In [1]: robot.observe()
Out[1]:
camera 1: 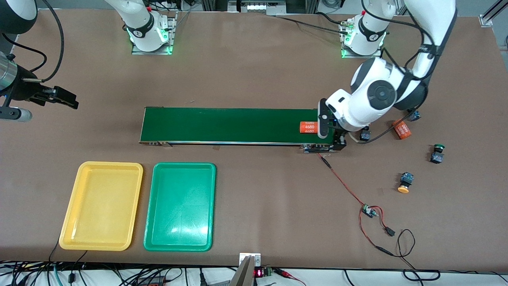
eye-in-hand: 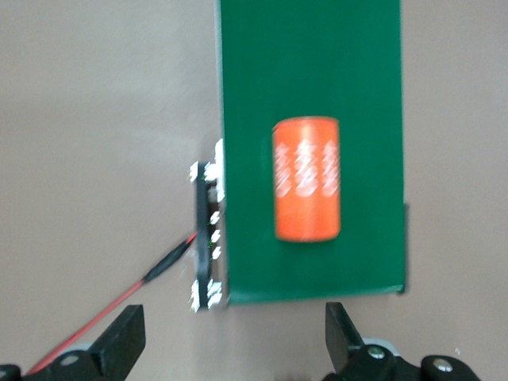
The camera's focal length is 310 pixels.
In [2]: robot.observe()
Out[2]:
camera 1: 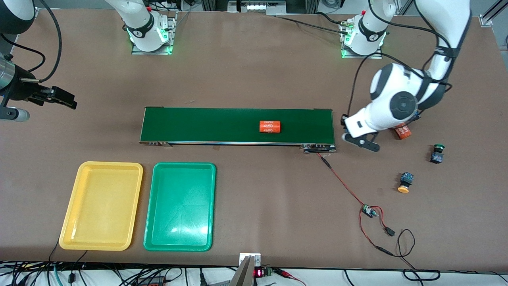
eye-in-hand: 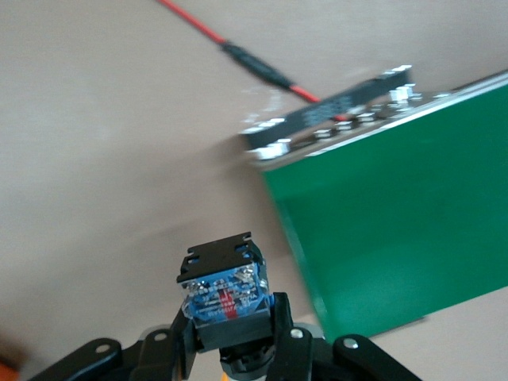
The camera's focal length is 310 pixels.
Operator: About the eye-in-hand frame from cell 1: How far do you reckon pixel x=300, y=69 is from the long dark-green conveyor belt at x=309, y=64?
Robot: 0.008 metres.
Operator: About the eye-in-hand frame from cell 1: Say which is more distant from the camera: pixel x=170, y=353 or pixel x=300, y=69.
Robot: Pixel x=170, y=353.
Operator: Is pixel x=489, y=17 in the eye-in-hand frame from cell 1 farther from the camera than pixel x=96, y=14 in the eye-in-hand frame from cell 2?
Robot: Yes.
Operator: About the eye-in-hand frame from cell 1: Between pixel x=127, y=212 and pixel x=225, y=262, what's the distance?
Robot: 0.124 metres.
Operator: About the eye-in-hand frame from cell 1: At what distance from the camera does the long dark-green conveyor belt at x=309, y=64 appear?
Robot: 0.244 metres.
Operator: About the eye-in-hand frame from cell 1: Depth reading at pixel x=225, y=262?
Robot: 0.247 metres.
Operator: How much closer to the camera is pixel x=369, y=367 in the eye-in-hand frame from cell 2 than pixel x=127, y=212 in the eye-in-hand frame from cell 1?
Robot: 0.209 metres.
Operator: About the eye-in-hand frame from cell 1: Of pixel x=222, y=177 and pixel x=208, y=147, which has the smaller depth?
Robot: Pixel x=222, y=177.
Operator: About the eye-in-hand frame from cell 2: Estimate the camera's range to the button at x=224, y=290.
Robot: 0.124 metres.
